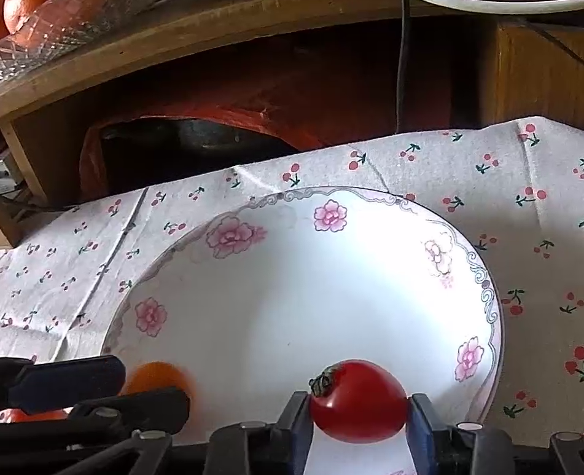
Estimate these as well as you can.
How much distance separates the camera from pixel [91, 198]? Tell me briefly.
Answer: About 16.5 inches from the camera.
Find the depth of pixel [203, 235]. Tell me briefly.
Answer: About 10.0 inches from the camera.
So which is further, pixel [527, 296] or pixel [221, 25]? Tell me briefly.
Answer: Pixel [221, 25] is deeper.
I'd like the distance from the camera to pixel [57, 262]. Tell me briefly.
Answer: That's 13.4 inches.
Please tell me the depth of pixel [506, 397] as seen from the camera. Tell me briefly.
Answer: Looks like 6.6 inches.
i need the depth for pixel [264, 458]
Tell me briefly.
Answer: Roughly 3.6 inches.
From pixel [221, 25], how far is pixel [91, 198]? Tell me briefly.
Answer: ~9.2 inches
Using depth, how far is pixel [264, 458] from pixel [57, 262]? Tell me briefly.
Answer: I'd say 12.2 inches.
